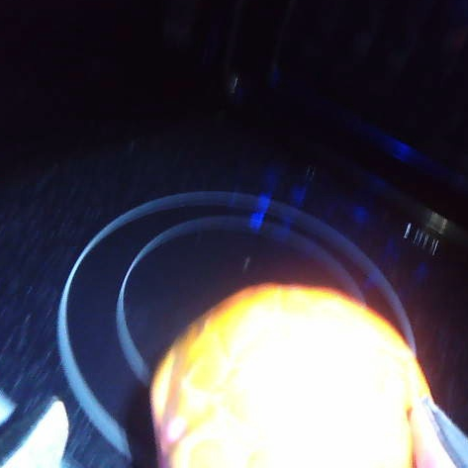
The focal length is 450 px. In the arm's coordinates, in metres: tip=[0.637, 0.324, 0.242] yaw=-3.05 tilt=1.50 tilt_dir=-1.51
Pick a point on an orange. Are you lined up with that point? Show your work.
Orange: pixel (289, 384)
Spot straight below the gripper: (235, 408)
Error right in the picture ≈ 0.011 m
Error up in the picture ≈ 0.005 m
Picture right, in the arm's axes = (cos(yaw), sin(yaw)) = (cos(-3.05), sin(-3.05)) = (-0.996, -0.091)
Picture up, in the arm's axes = (-sin(yaw), cos(yaw)) = (0.091, -0.996)
Move = error right × picture right + error up × picture up = 0.011 × (-0.996, -0.091) + 0.005 × (0.091, -0.996) = (-0.011, -0.006) m
New position = tip + move = (0.637, 0.324) + (-0.011, -0.006) = (0.626, 0.318) m
Length of the move = √((-0.011)² + (-0.006)²) = 0.013 m
Lined up (within 0.02 m)? 0.013 < 0.02, so yes
